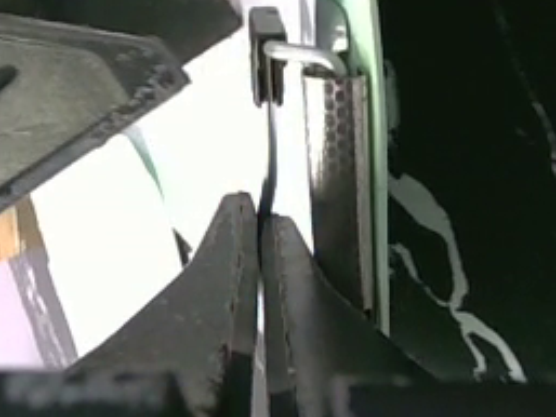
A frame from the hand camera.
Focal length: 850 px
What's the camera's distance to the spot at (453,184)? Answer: 20.0 centimetres
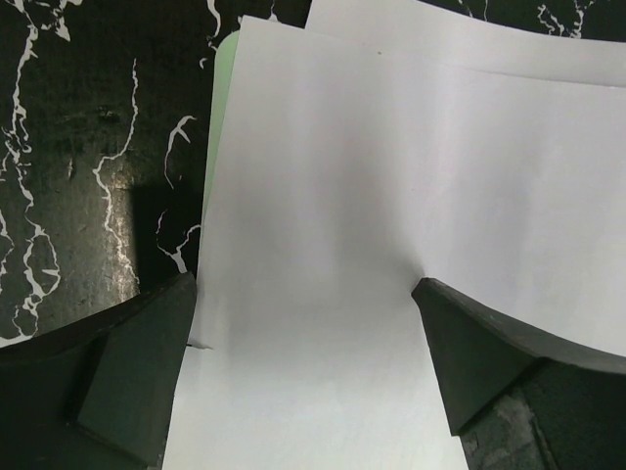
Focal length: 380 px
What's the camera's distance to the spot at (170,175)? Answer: 14.2 centimetres
